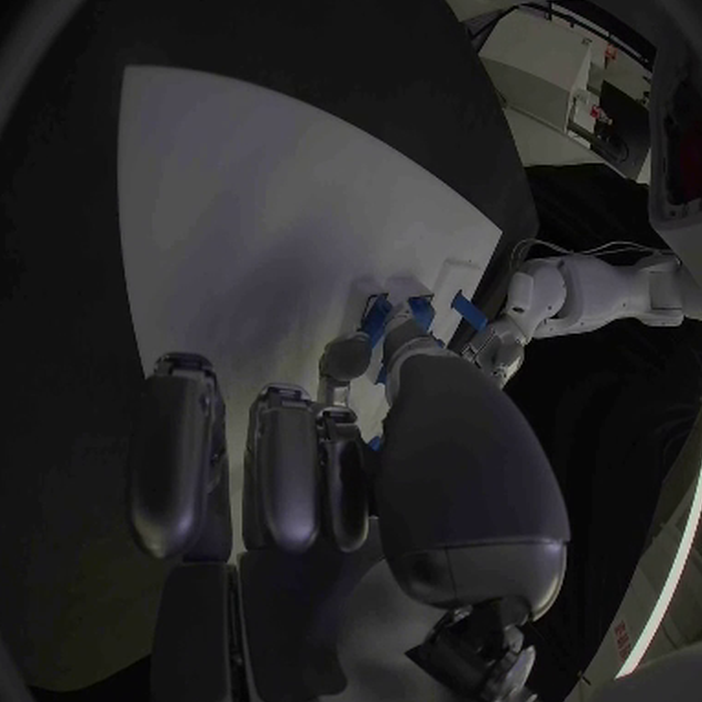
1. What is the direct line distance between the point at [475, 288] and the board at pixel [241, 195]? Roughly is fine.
about 334mm
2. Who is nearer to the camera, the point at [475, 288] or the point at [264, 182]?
the point at [264, 182]
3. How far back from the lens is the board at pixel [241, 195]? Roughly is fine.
about 81mm
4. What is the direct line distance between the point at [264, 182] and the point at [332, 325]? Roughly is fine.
about 84mm
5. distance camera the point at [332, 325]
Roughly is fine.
about 156mm
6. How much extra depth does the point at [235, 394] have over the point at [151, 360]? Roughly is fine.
about 43mm
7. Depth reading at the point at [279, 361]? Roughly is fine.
about 138mm
